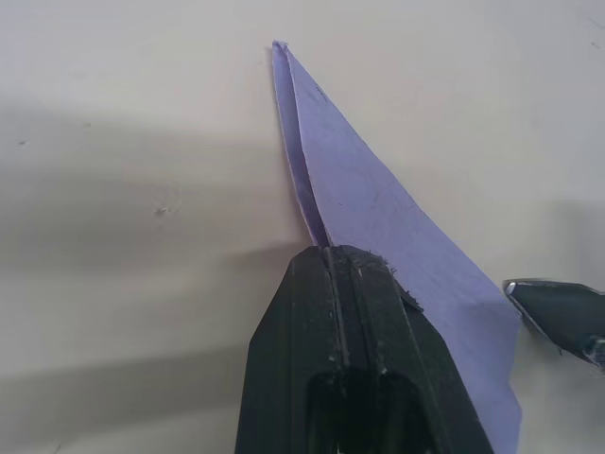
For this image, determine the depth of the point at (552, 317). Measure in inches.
5.3in
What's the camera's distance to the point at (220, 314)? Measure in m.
0.092m
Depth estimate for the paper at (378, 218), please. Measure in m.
0.116m
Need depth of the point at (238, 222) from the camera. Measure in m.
0.100m
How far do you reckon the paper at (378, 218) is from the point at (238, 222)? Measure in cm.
4.4cm
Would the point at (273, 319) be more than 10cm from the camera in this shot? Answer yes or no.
no
